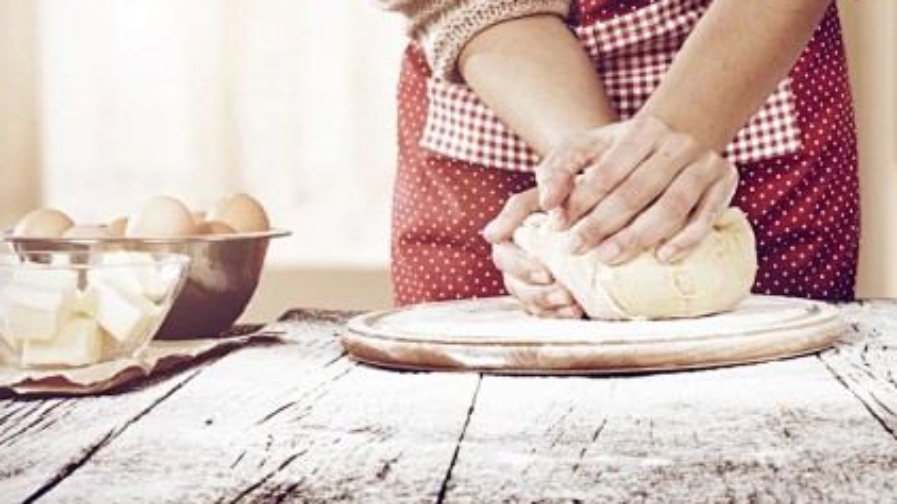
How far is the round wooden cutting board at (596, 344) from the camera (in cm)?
102.1
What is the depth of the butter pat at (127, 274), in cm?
100.5
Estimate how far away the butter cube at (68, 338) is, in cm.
96.2
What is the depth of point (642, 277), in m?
1.180
